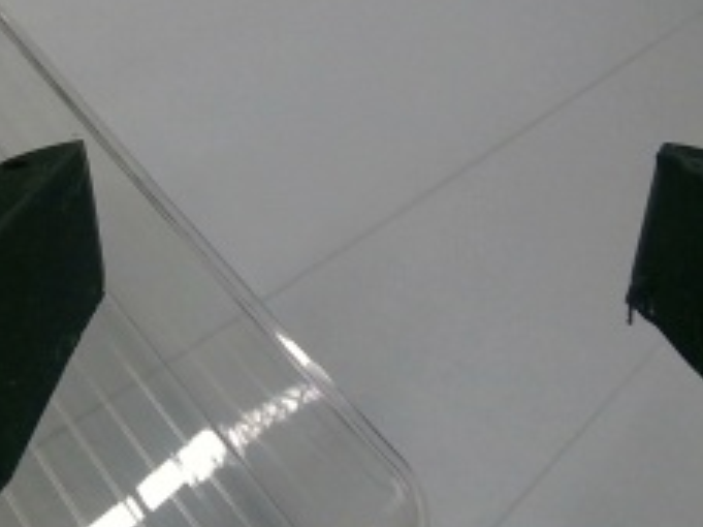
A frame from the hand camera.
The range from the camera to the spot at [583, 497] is 19.1 cm.
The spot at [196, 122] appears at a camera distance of 24.4 cm.
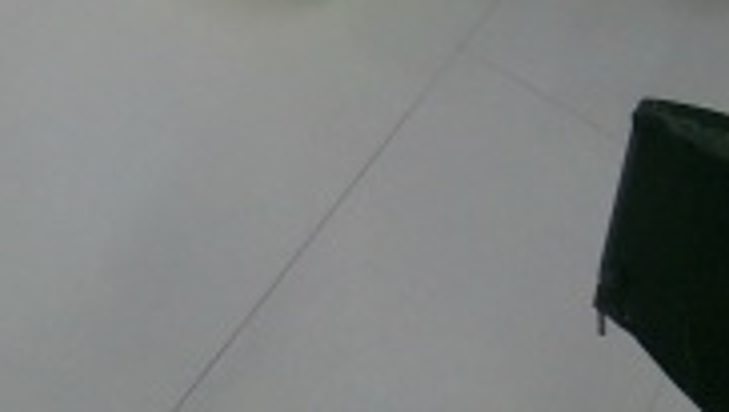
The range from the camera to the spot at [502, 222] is 25.1 cm.
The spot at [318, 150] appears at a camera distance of 24.9 cm.
